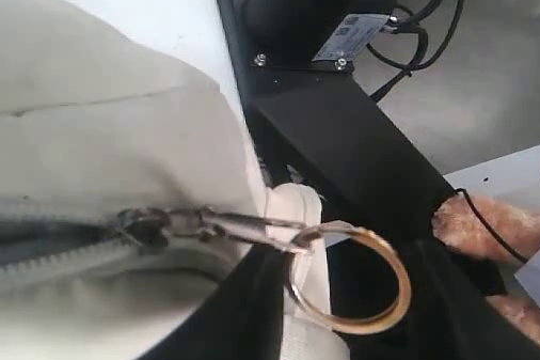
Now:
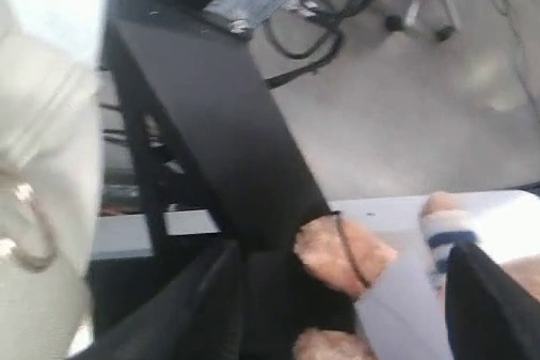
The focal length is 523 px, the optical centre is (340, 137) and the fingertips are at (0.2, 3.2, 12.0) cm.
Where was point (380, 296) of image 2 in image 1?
[538, 267]
